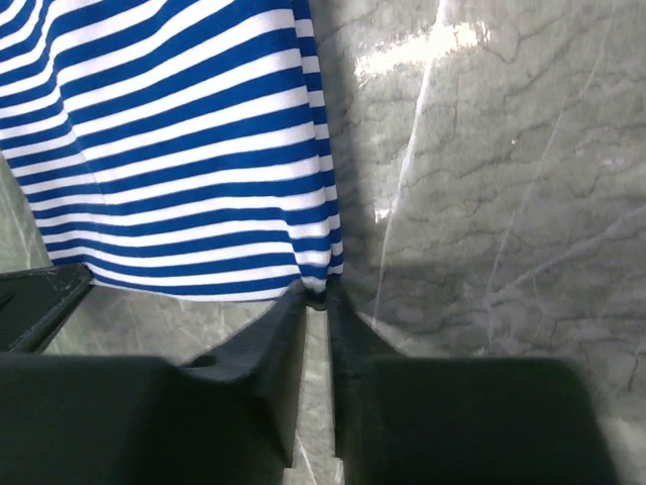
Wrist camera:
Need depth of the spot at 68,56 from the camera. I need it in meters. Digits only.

0.142

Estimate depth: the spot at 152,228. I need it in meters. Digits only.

0.168

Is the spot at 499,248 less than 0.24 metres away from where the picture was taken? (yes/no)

Yes.

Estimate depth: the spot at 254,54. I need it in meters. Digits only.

0.109

